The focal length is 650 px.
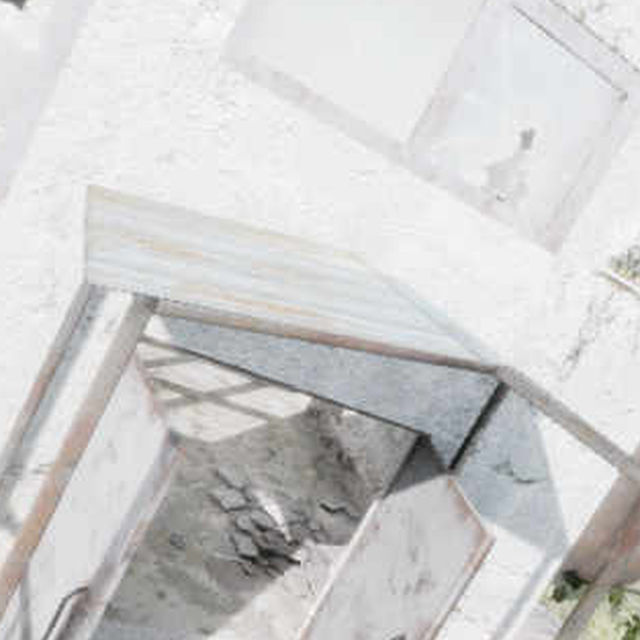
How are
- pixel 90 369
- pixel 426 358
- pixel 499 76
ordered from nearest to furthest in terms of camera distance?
pixel 426 358 → pixel 90 369 → pixel 499 76

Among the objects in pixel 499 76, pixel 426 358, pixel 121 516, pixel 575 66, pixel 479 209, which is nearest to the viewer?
pixel 426 358

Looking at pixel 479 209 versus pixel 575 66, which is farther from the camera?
pixel 575 66

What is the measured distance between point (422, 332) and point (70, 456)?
1446 millimetres

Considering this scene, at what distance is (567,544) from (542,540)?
0.98 ft

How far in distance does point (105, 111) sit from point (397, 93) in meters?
9.23

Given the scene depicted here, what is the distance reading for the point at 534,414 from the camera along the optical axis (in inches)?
202

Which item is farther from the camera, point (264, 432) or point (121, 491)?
point (264, 432)

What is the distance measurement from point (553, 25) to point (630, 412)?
322 cm

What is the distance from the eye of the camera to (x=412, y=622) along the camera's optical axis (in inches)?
161

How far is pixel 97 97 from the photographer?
10.9 feet

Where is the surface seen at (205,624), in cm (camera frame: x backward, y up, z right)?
(-528, -237, -89)

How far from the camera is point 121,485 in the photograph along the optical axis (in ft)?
10.6

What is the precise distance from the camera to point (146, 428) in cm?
321

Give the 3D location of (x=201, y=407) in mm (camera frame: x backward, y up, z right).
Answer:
(-8795, -1144, -1561)

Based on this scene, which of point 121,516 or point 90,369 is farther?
point 90,369

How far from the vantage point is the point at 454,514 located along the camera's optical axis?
13.5ft

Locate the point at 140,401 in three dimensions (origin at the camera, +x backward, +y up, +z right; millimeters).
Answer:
(-3355, -405, -904)

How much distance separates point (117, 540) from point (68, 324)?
119 centimetres

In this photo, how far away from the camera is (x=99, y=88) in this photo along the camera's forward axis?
330cm

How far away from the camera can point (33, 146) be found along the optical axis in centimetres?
331

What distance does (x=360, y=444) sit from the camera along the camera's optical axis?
8.86 meters

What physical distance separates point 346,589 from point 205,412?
4.22 metres
